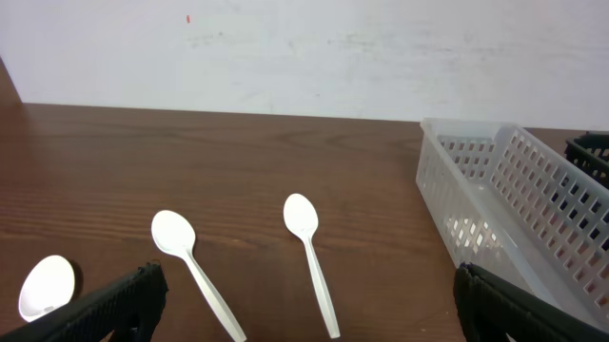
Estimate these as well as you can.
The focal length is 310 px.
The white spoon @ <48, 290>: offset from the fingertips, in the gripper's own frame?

left 21.4 cm / down 12.7 cm / forward 11.2 cm

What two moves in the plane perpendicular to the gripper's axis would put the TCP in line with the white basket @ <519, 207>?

right 25.0 cm / down 12.5 cm

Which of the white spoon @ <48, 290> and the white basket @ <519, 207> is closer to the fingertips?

white spoon

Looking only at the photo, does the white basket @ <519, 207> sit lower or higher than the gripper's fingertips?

higher

